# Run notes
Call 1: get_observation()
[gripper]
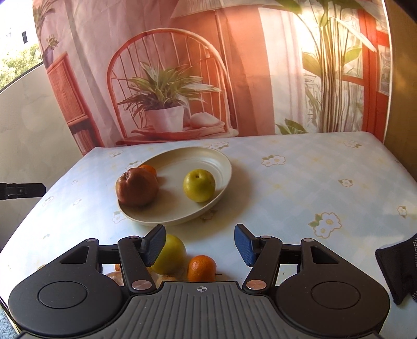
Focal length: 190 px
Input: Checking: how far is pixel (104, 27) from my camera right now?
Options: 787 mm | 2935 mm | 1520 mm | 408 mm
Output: 408 mm
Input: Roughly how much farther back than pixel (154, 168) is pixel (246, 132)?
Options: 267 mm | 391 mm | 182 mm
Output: 182 mm
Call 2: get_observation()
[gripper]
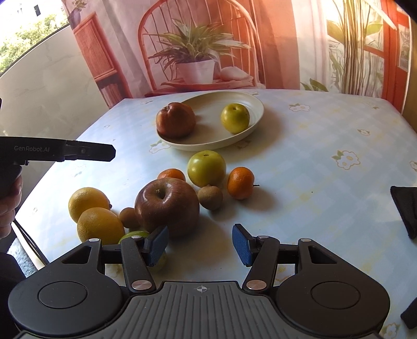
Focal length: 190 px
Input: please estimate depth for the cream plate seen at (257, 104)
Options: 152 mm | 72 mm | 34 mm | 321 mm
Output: 321 mm
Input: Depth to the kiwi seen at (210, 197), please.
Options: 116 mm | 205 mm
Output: 205 mm
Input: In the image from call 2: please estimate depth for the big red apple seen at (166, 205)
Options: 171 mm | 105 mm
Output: 171 mm
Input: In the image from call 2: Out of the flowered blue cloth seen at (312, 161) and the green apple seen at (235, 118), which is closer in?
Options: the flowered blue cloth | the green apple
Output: the flowered blue cloth
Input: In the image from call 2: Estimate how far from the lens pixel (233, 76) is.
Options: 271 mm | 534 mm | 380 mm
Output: 534 mm
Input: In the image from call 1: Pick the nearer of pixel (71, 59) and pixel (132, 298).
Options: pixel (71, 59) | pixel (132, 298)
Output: pixel (132, 298)
